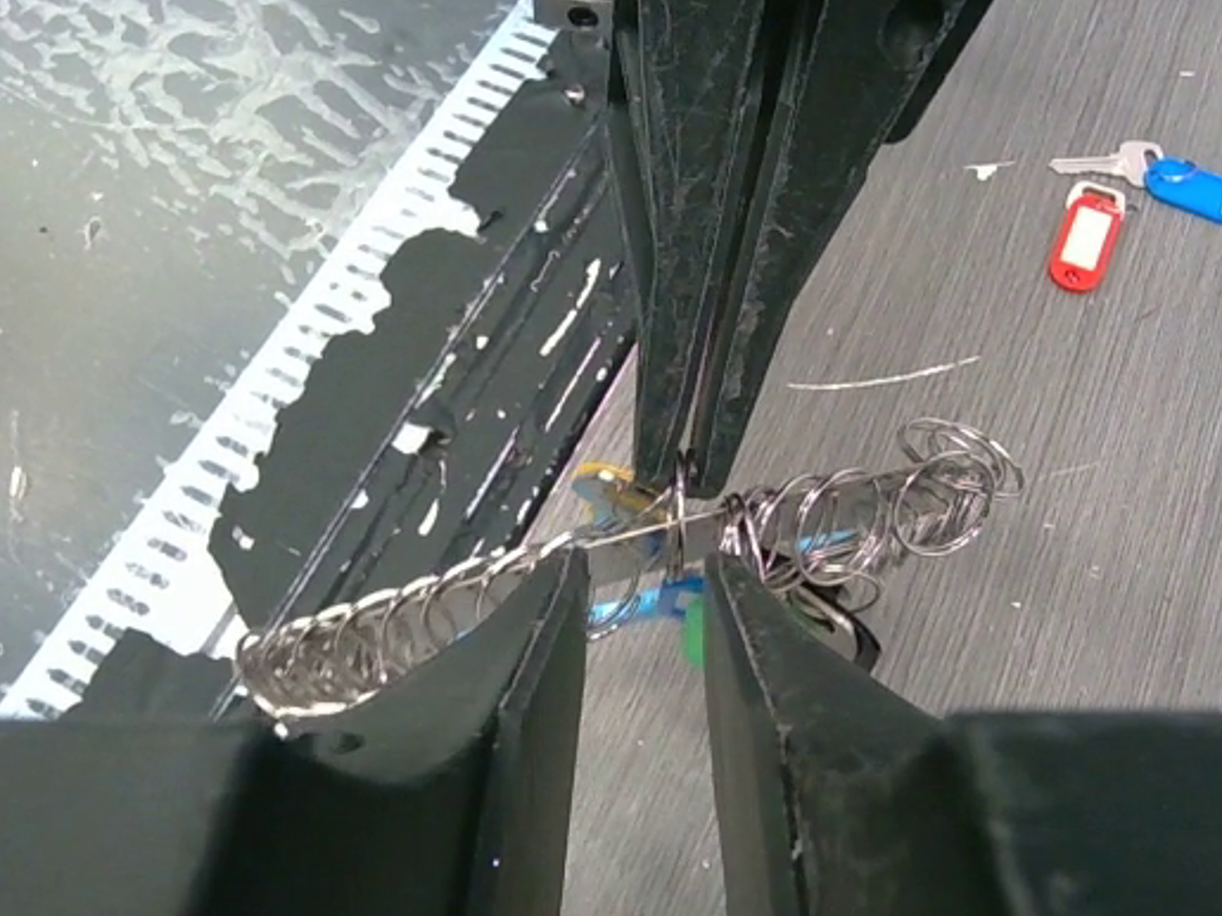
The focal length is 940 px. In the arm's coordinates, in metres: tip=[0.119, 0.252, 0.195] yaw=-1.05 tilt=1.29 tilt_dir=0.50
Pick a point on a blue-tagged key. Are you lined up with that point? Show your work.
Blue-tagged key: at (1187, 188)
Going straight down, the gripper lands at: (635, 607)
Error right in the picture: about 0.251 m
Error up in the picture: about 0.232 m
Picture right, in the arm's axes = (cos(yaw), sin(yaw)) = (cos(-1.05), sin(-1.05)) = (0.498, -0.867)
Picture up, in the arm's axes = (-sin(yaw), cos(yaw)) = (0.867, 0.498)
Move = error right * picture right + error up * picture up = 0.251 * (0.498, -0.867) + 0.232 * (0.867, 0.498) = (0.326, -0.102) m
Target = tip + move = (0.119, 0.252) + (0.326, -0.102) = (0.445, 0.150) m
Length of the move = sqrt(0.326^2 + (-0.102)^2) = 0.342 m
Lined up (within 0.02 m)? 0.342 >= 0.02, so no
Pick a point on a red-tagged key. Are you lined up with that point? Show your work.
Red-tagged key: at (1092, 207)
Going straight down, the gripper lands at: (635, 607)
Error right in the picture: about 0.204 m
Error up in the picture: about 0.219 m
Picture right, in the arm's axes = (cos(yaw), sin(yaw)) = (cos(-1.05), sin(-1.05)) = (0.498, -0.867)
Picture up, in the arm's axes = (-sin(yaw), cos(yaw)) = (0.867, 0.498)
Move = error right * picture right + error up * picture up = 0.204 * (0.498, -0.867) + 0.219 * (0.867, 0.498) = (0.291, -0.068) m
Target = tip + move = (0.119, 0.252) + (0.291, -0.068) = (0.410, 0.184) m
Length of the move = sqrt(0.291^2 + (-0.068)^2) = 0.299 m
Lined up (within 0.02 m)? 0.299 >= 0.02, so no
